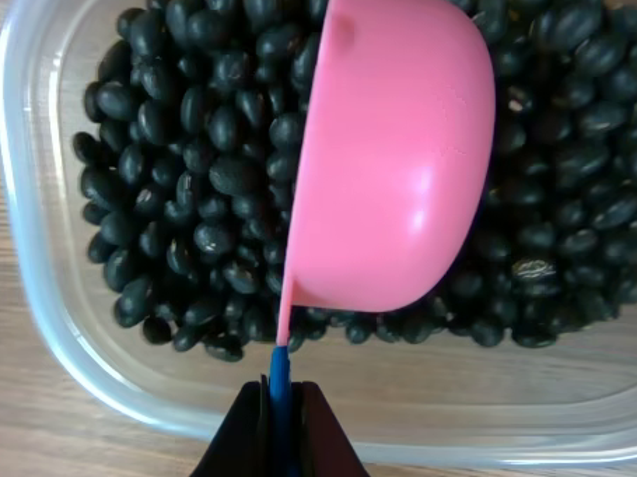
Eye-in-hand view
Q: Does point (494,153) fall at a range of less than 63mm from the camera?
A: Nope
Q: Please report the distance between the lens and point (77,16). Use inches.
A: 4
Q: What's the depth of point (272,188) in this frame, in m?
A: 0.11
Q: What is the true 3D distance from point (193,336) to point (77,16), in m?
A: 0.08
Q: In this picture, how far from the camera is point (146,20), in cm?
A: 10
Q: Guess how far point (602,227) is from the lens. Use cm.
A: 11
